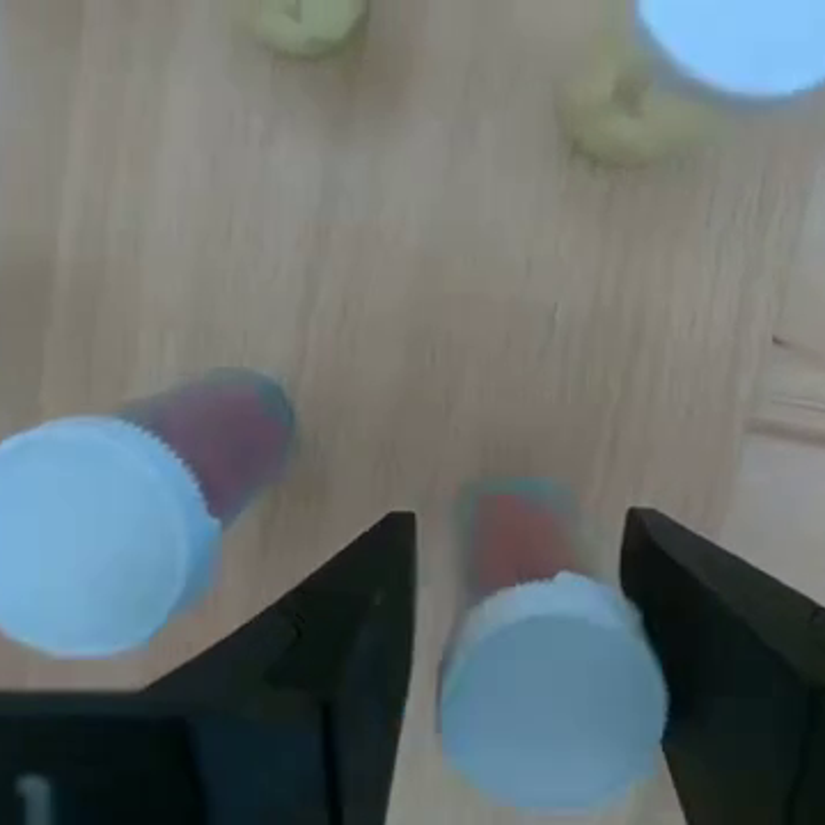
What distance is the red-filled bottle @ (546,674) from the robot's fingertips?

3.1 centimeters.

